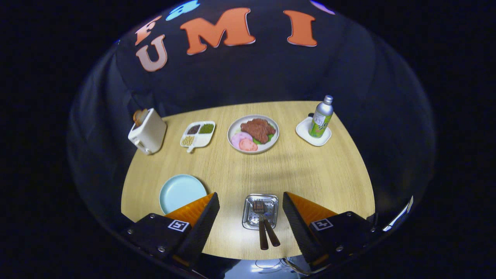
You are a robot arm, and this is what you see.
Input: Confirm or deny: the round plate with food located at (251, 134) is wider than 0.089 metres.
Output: yes
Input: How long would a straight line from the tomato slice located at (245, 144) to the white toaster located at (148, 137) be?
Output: 0.438 metres
